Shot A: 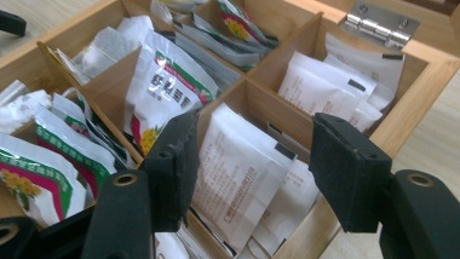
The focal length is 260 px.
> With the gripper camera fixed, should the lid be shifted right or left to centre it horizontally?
left
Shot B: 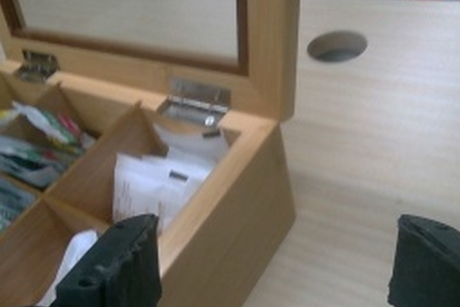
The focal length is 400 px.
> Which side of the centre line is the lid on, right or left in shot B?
left
